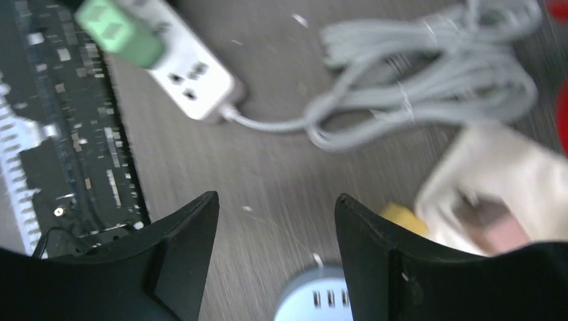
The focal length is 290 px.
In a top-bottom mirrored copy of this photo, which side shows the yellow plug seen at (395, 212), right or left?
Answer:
right
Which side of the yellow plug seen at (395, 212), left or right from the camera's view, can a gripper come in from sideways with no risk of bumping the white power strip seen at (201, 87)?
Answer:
right
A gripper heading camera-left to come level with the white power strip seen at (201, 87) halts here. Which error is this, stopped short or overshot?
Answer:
stopped short
